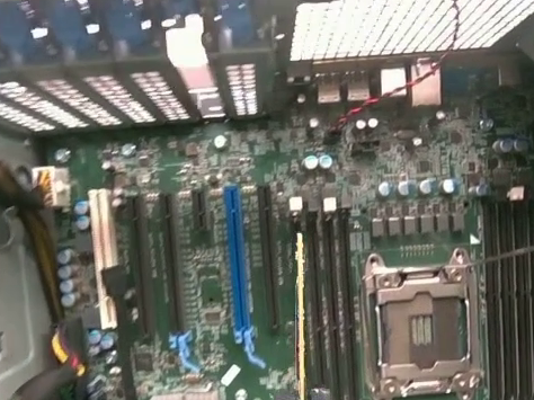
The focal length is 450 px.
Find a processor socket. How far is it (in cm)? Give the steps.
Location: (420, 311)
Edges: (417, 268), (425, 395)
Size in pixels = √((425 − 417)² + (395 − 268)²) = 127 px
True size ≈ 8.4 cm
Distance = focal length × true size ÷ size in pixels = 450 × 8.4 ÷ 127 = 29.8 cm
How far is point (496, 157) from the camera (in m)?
0.29
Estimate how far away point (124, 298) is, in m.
0.27
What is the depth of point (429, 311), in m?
0.29
